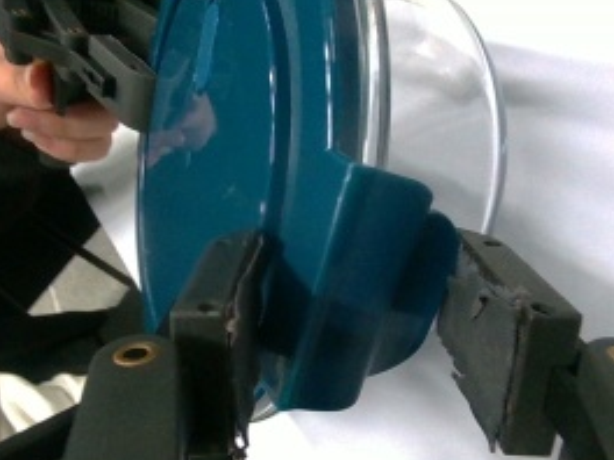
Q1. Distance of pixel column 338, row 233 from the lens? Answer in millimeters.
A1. 82mm.

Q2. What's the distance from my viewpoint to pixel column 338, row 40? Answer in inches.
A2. 3.4in.

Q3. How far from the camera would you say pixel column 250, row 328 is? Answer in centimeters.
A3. 8.3cm.

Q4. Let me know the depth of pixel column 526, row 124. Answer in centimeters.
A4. 18.6cm.

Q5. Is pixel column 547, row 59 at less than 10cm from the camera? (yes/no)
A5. No.

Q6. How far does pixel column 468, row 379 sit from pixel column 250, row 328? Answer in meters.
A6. 0.039m.

